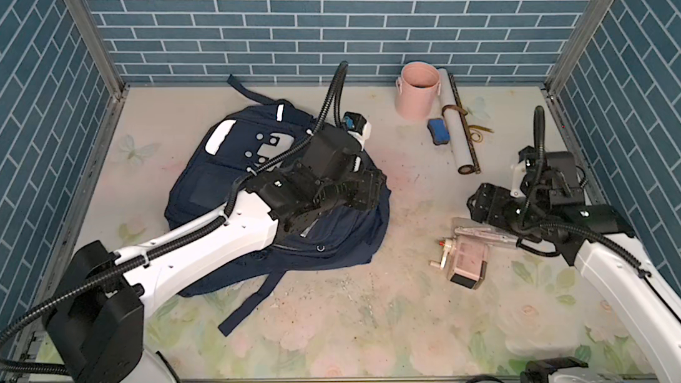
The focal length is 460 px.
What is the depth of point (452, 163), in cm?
107.7
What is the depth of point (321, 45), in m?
1.171
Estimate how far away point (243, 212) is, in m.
0.541
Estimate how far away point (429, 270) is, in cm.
91.2
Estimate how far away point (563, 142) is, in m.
1.136
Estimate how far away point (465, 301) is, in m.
0.879
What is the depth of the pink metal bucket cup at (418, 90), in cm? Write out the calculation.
Endpoints: (418, 60), (418, 119)
Actual size: about 14.8 cm
Apparent size = 119 - 60 = 59 px
Depth = focal length * actual size / apparent size = 460 * 14.8 / 59 = 115.4 cm
